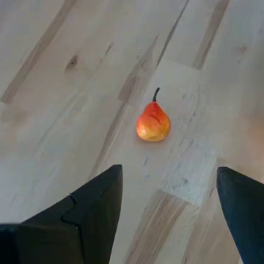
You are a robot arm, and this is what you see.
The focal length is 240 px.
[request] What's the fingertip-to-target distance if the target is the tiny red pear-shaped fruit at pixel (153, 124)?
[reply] The tiny red pear-shaped fruit at pixel (153, 124) is 9.7cm away.
